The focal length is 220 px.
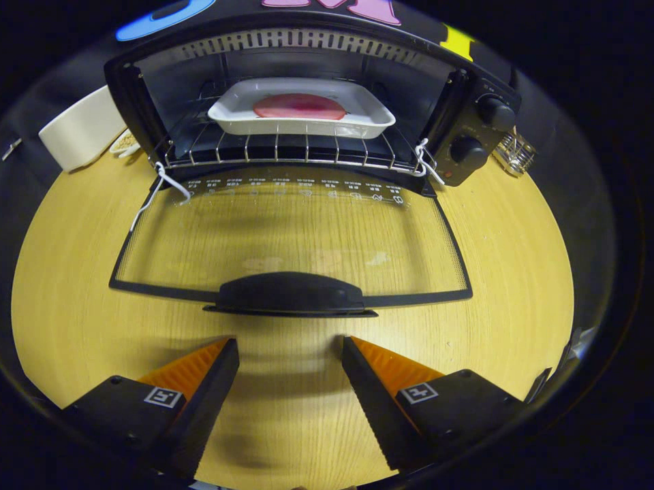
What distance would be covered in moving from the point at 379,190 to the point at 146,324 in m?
0.277

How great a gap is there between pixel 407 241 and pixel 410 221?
0.094 ft

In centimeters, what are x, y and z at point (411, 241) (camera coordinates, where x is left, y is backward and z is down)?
(-8.4, -21.0, -0.4)

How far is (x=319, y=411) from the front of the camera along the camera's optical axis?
0.127m

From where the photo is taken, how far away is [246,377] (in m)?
0.134

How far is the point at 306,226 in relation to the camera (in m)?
0.199

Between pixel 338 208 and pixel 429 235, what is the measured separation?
101 millimetres

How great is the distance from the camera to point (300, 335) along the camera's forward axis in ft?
0.513

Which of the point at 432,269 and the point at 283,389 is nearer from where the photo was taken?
the point at 283,389

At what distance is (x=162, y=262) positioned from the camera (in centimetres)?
16.5

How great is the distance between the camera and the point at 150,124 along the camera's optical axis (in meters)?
0.120

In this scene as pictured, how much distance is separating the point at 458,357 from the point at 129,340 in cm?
31.2

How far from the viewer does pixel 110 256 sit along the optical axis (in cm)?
15.6

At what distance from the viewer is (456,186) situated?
0.241m

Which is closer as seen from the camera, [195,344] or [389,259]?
[195,344]

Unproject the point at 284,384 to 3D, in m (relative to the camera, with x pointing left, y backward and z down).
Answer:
(0.028, -0.136, 0.121)

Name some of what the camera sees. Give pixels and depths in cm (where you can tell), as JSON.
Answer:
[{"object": "wire rack", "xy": [279, 153]}, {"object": "white tray", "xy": [302, 109]}, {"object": "black toaster oven", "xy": [466, 145]}, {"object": "black handle", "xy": [289, 294], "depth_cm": 16.7}, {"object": "white rectangular container", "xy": [80, 128]}, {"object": "round wooden table", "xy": [75, 313]}]
